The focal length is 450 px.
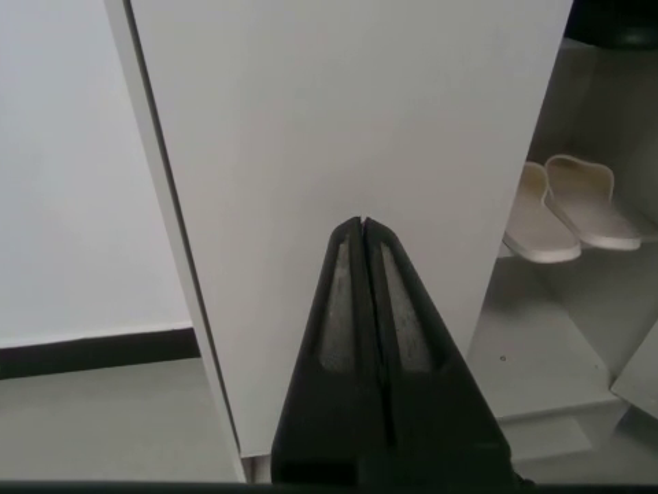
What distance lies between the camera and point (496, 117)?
292 millimetres

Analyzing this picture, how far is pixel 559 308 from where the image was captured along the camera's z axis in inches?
27.88

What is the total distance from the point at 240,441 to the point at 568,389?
0.437m

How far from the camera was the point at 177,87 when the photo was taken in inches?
9.42

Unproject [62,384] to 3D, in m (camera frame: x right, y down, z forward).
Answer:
(-0.451, 0.233, 0.752)

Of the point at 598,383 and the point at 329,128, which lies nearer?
the point at 329,128

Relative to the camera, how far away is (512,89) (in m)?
0.282

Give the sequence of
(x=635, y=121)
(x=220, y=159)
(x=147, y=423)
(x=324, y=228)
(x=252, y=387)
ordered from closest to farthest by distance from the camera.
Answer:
1. (x=220, y=159)
2. (x=324, y=228)
3. (x=252, y=387)
4. (x=635, y=121)
5. (x=147, y=423)

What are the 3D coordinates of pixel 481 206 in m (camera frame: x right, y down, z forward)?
(0.114, -0.030, 0.337)

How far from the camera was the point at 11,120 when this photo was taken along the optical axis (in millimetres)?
518

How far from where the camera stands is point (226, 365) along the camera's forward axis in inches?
15.29

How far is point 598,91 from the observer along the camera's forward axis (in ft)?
1.971

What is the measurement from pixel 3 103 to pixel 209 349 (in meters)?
0.389

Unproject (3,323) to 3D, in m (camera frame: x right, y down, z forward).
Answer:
(-0.508, 0.119, 0.695)

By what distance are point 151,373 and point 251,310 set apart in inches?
20.17

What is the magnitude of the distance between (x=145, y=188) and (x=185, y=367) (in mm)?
345

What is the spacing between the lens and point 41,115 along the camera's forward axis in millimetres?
519

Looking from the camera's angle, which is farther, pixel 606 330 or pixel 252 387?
pixel 606 330

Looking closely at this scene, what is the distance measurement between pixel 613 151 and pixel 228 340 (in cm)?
53.4

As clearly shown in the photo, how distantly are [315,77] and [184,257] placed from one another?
0.479 feet

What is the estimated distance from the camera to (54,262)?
0.643 metres

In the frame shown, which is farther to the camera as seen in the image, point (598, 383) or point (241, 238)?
point (598, 383)

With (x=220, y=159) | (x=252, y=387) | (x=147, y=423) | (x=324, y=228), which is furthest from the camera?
(x=147, y=423)
